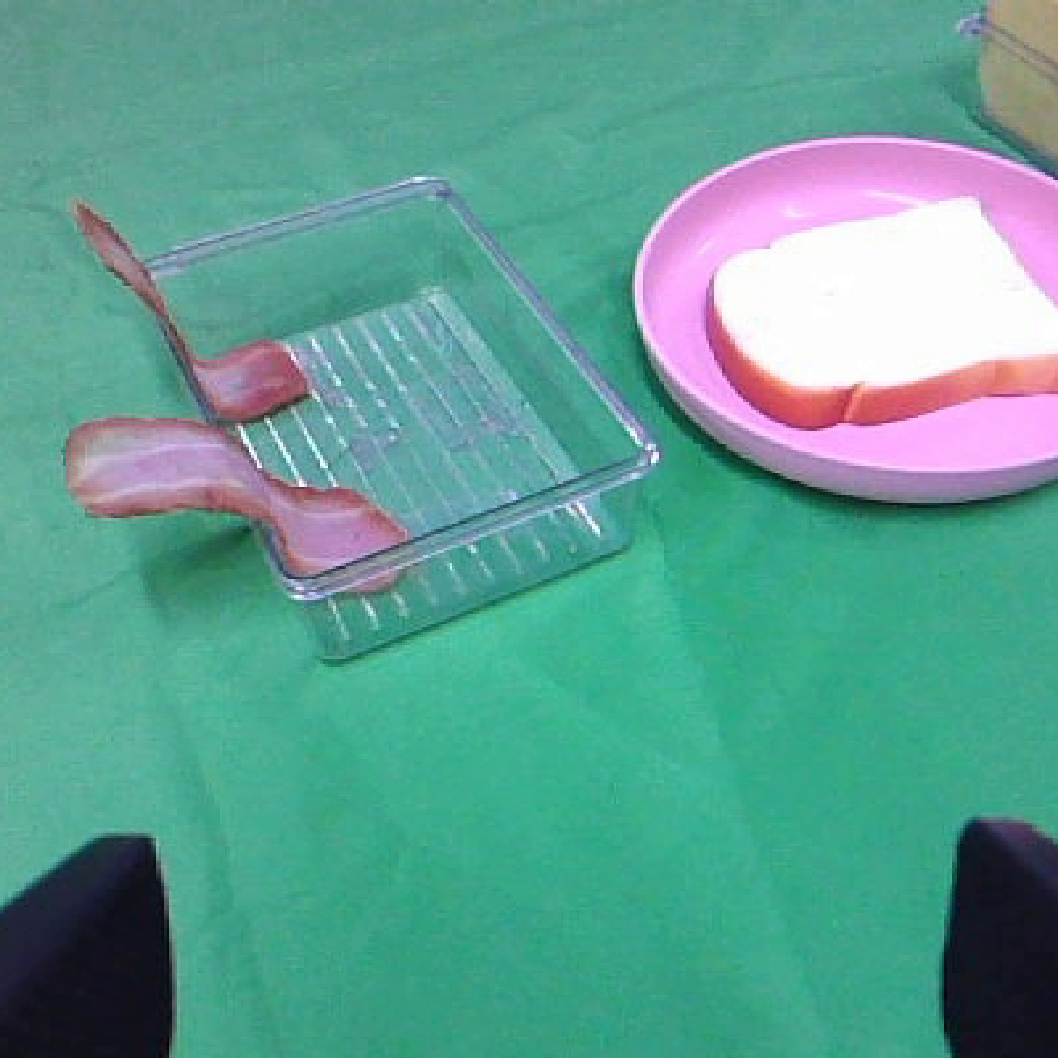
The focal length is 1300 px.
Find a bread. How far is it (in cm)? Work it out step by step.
Pixel: (895, 316)
Edge pixels: (712, 344), (1041, 290)
Apparent size = sqrt((1041 - 712)^2 + (344 - 290)^2) = 333 px
Physical size: about 13.1 cm
Depth = focal length * physical size / apparent size = 1300 * 13.1 / 333 = 51.1 cm
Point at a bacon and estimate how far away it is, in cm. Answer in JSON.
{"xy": [125, 464], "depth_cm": 40.5}
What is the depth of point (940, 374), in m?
0.49
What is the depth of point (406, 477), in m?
0.50
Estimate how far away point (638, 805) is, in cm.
40.3
